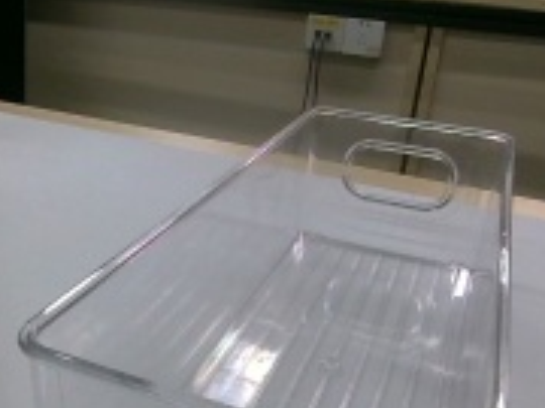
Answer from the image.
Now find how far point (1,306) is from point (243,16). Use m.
Roughly 1.381 m
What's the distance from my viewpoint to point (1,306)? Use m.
Roughly 0.280 m
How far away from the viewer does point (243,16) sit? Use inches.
Roughly 61.9 in
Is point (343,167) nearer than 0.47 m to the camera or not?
Yes
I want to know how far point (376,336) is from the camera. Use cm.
Roughly 29.2 cm
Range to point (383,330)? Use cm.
Roughly 29.8 cm
